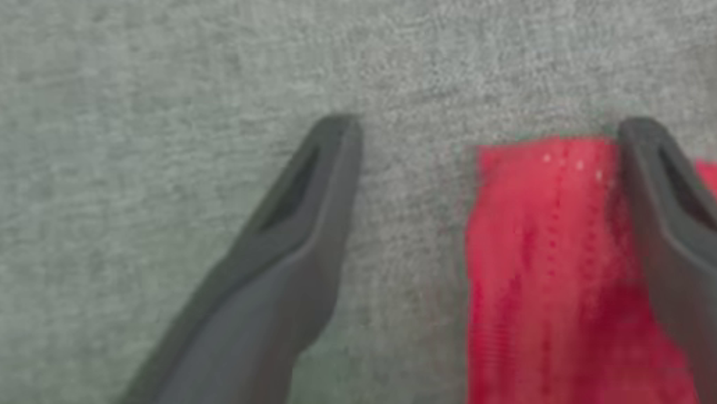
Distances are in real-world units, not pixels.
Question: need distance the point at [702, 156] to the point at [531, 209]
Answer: 3 cm

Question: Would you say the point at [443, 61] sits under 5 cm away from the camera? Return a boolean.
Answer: false

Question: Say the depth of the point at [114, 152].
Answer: 10 cm

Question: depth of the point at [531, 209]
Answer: 9 cm

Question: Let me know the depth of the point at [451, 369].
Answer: 10 cm

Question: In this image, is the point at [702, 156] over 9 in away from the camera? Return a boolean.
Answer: false

